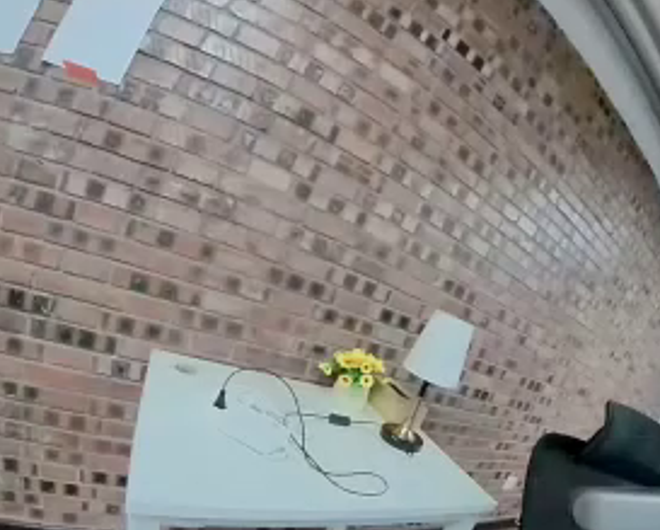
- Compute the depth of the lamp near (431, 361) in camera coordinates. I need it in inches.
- 34.1 inches
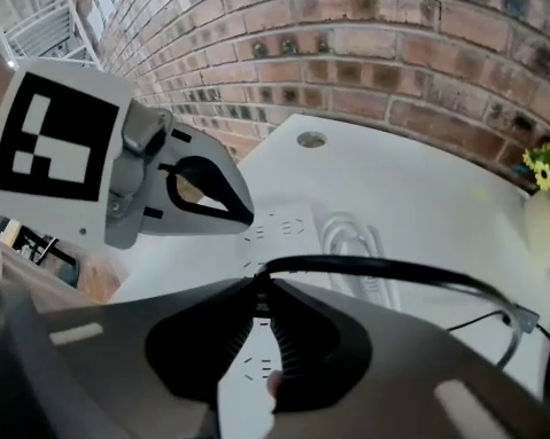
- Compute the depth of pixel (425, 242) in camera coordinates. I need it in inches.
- 7.0 inches
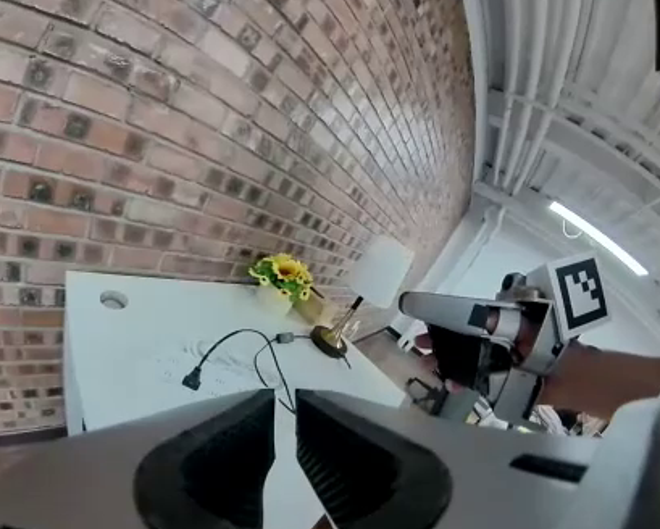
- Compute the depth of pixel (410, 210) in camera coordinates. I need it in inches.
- 64.8 inches
